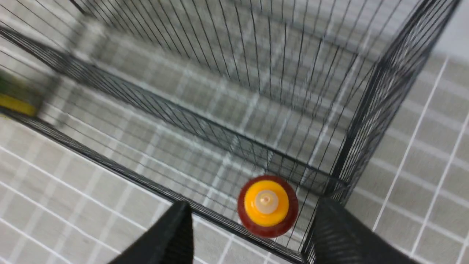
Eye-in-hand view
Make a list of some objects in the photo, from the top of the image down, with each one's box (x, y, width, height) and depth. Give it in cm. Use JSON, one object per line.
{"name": "black wire basket", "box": [0, 0, 459, 263], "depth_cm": 42.0}
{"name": "yellow and green object", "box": [0, 71, 42, 45], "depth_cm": 43.7}

